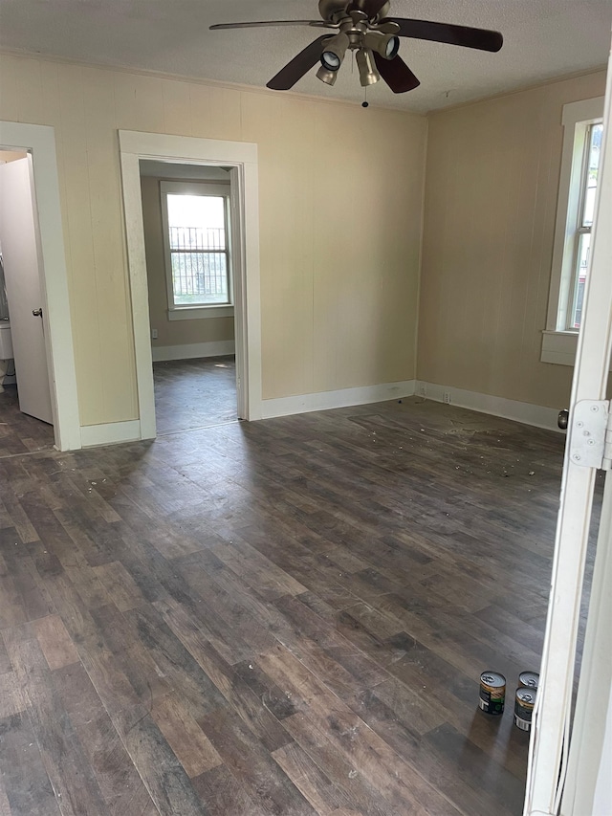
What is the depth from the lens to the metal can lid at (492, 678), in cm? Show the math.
Opposite edges: (479, 677), (505, 682)
Real size parallel to the image plane ≈ 8.0 cm
Apparent size = √((505 - 479)² + (682 - 677)²) = 26 px
Focal length ≈ 590 px
Depth = focal length × real size / apparent size = 590 × 8.0 / 26 = 181.5 cm
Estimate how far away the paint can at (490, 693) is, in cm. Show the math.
Opposite edges: (493, 671), (490, 714)
Real size parallel to the image plane ≈ 12.9 cm
Apparent size = √((493 - 490)² + (714 - 671)²) = 43 px
Depth = focal length × real size / apparent size = 590 × 12.9 / 43 = 177.0 cm
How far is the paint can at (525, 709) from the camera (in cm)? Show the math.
Opposite edges: (526, 687), (521, 729)
Real size parallel to the image plane ≈ 12.4 cm
Apparent size = √((526 - 521)² + (729 - 687)²) = 42 px
Depth = focal length × real size / apparent size = 590 × 12.4 / 42 = 174.2 cm
